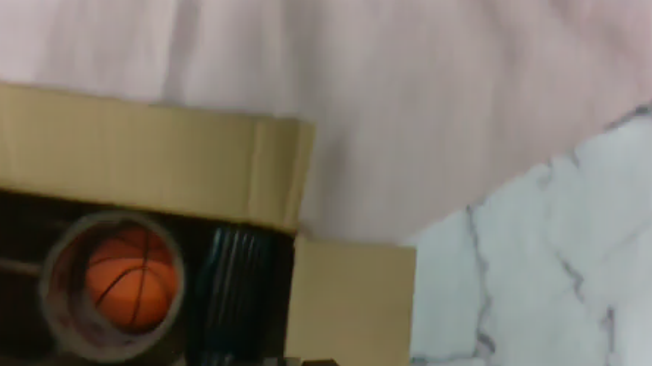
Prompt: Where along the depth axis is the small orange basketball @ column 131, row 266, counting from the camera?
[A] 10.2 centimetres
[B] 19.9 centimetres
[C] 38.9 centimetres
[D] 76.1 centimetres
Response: C

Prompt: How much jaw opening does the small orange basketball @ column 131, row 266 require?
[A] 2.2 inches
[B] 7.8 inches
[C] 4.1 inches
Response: A

